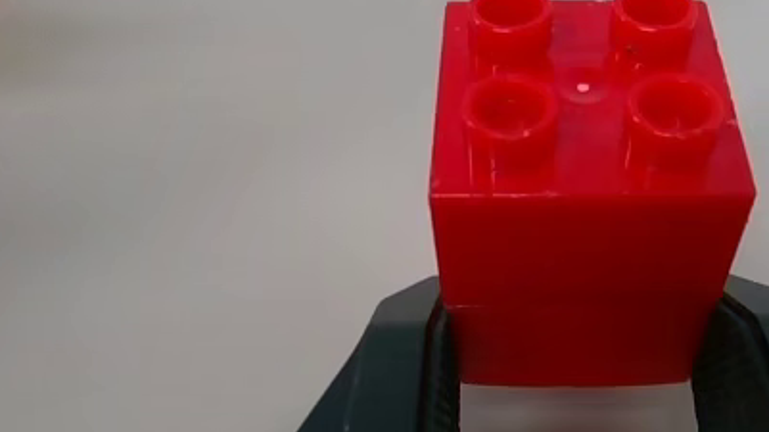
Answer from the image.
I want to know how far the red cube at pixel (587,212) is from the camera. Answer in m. 0.07 meters
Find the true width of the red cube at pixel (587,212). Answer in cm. 3 centimeters
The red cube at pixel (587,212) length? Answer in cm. 5 centimeters
